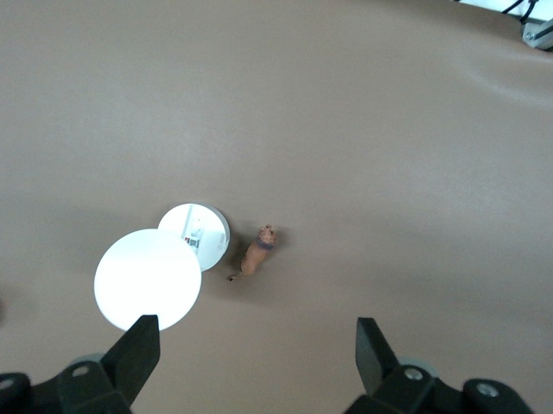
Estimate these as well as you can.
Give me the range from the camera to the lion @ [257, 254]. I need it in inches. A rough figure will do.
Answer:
21
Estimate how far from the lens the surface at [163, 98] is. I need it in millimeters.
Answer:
570
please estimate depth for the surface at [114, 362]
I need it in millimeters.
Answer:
115
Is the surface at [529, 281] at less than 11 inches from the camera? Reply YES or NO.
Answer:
NO
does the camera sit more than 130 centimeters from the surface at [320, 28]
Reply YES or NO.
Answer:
NO
